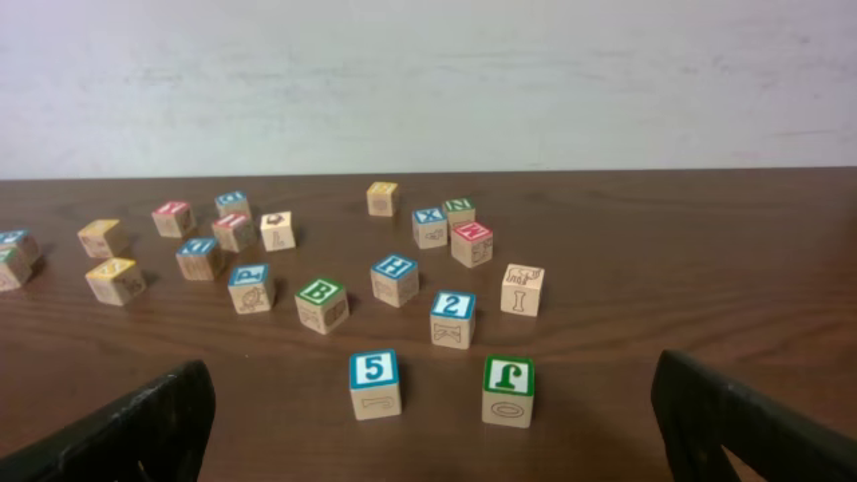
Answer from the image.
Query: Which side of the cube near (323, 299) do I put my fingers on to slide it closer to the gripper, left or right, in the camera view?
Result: left
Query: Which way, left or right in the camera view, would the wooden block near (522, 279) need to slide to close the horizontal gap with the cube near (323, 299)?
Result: left
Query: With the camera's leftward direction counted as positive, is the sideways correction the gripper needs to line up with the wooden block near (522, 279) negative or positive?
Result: negative
